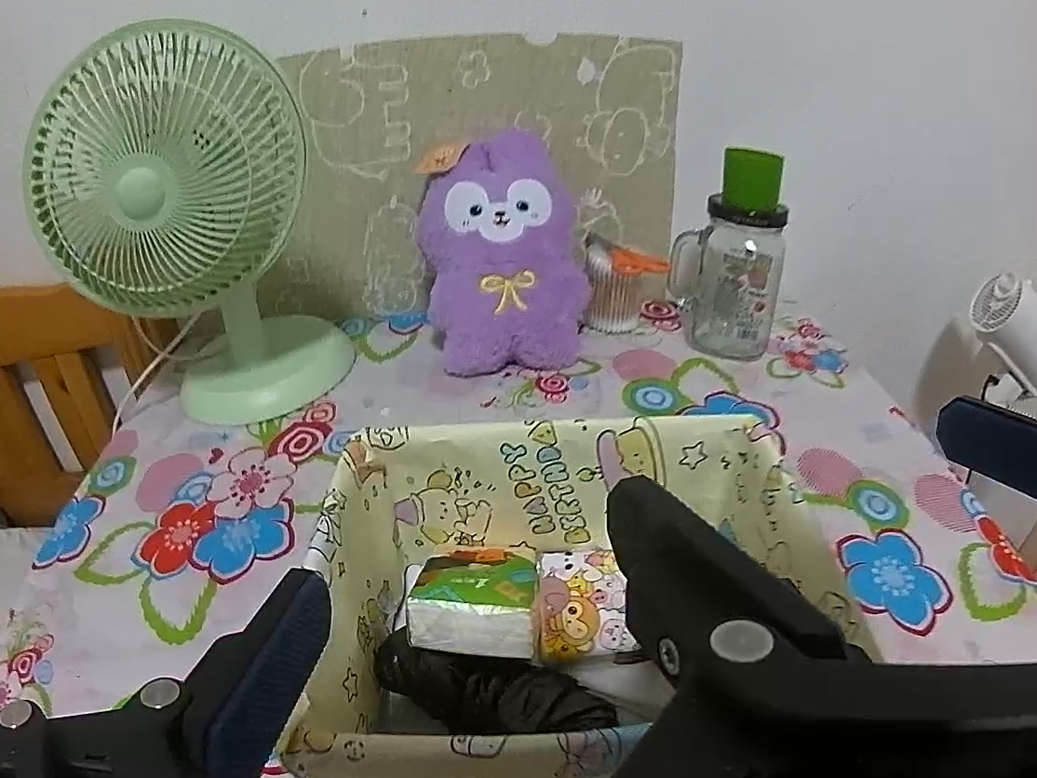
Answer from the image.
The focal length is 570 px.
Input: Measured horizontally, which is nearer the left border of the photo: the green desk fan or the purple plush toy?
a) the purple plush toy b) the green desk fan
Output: b
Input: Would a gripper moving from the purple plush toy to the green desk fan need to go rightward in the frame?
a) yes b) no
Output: b
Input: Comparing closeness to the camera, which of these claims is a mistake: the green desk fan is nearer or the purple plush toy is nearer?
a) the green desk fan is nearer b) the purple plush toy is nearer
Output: b
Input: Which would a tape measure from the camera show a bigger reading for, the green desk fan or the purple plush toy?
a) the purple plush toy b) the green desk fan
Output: a
